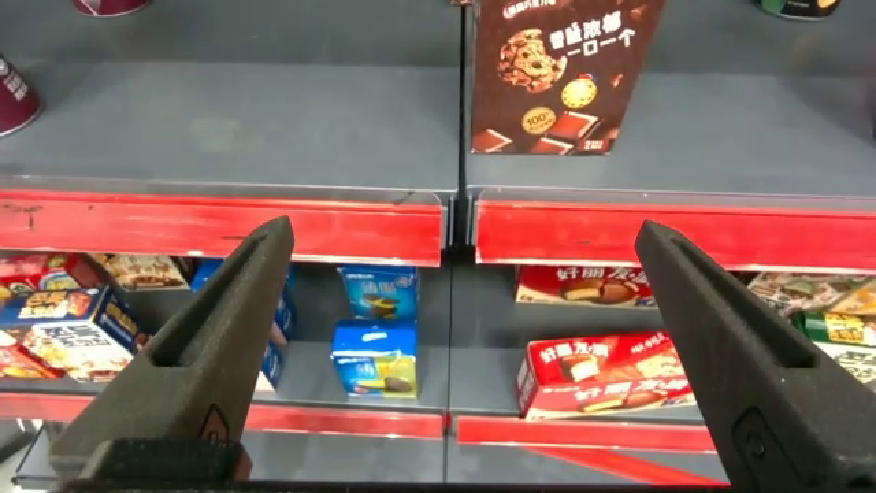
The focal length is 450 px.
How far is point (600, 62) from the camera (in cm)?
25.5
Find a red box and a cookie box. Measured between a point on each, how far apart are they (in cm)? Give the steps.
Red box: pixel (600, 286), depth ≈ 68.6 cm
Cookie box: pixel (375, 344), depth ≈ 54.2 cm
Difference across the image ≈ 33.1 cm
Depth difference = 68.6 − 54.2 = 14.4 cm
Straight-line distance = √(difference across the image² + depth difference²) = √(33.1² + 14.4²) = 36.1 cm
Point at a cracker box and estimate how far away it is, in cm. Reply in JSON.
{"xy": [607, 374], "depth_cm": 53.8}
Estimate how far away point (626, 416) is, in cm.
62.0
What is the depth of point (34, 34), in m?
0.398
